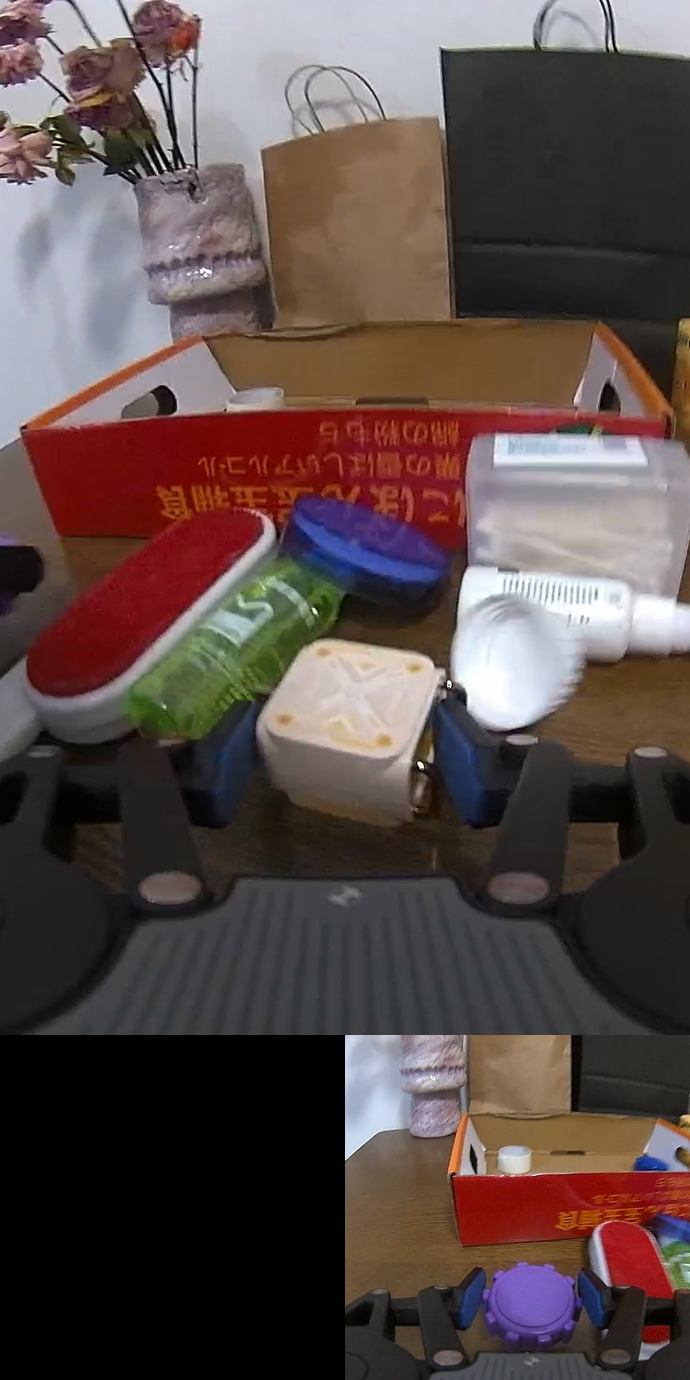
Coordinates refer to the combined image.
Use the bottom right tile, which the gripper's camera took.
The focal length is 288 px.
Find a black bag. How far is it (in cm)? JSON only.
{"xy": [634, 1055], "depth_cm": 47.9}
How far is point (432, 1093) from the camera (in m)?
0.480
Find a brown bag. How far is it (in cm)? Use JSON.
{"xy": [519, 1059], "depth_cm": 50.8}
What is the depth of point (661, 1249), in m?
0.219
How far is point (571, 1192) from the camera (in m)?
0.234
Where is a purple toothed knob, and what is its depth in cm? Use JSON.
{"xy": [532, 1309], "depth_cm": 12.3}
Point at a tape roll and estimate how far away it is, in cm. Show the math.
Pixel: (515, 1159)
Edge pixels: (497, 1159), (531, 1160)
Apparent span = √((531 − 497)² + (1160 − 1159)²) = 34 px
True span ≈ 4.5 cm
Distance from the camera = focal length × true span ÷ apparent span = 288 × 4.5 ÷ 34 = 38.1 cm
